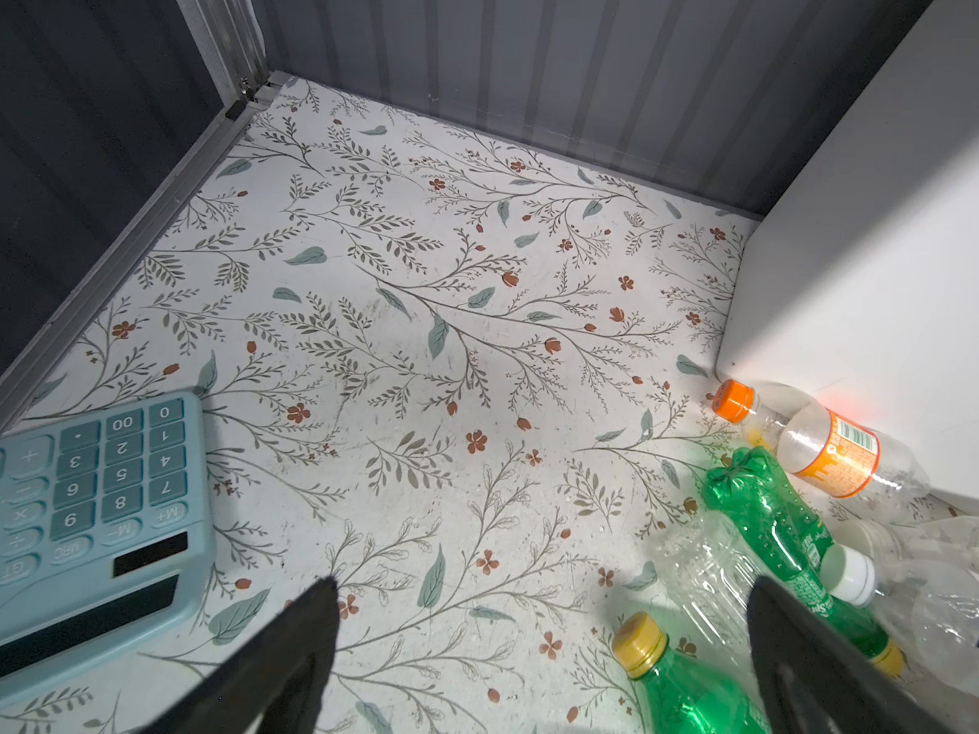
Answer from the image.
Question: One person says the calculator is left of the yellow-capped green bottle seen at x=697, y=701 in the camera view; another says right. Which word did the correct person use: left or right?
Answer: left

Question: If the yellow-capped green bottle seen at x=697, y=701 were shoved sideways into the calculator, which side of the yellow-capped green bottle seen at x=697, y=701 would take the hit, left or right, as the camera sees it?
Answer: left

